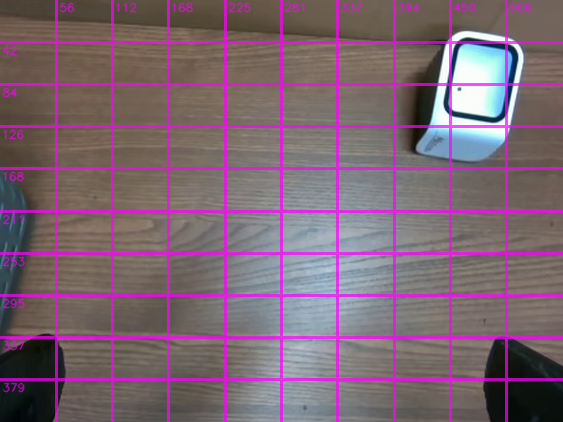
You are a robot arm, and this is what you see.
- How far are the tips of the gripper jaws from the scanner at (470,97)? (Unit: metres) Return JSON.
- {"result_m": 0.439}
